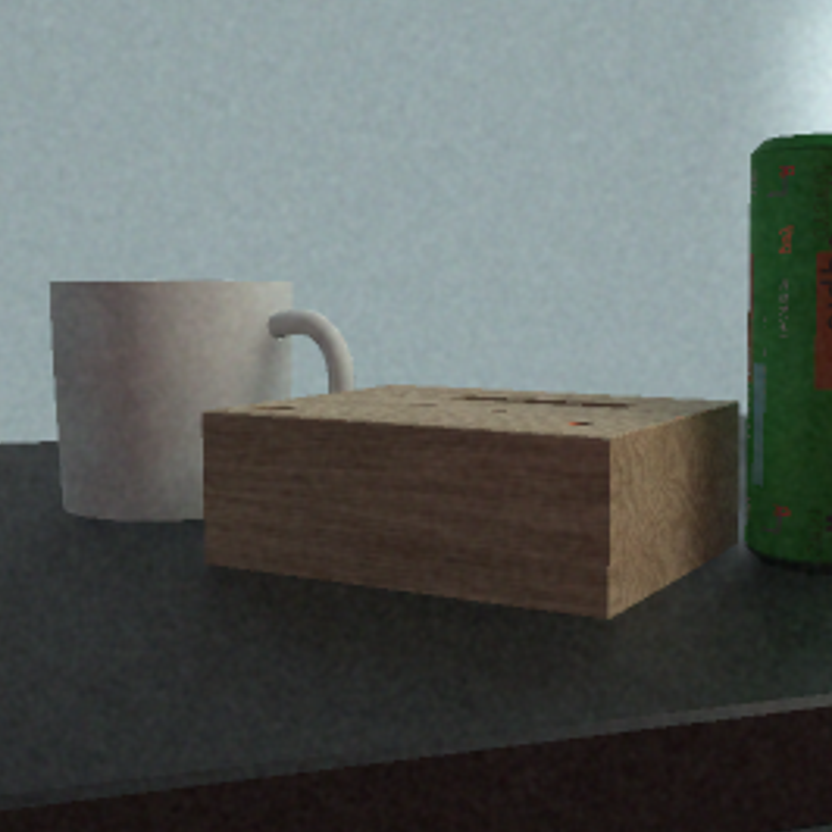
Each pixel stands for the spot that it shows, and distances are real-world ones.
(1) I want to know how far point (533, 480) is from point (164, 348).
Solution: ~185mm.
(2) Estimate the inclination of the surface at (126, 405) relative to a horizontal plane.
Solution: ~88 degrees.
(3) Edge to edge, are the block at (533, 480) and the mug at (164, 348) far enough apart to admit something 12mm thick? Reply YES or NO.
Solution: NO.
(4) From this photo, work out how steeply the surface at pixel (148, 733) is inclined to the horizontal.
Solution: ~0 degrees.
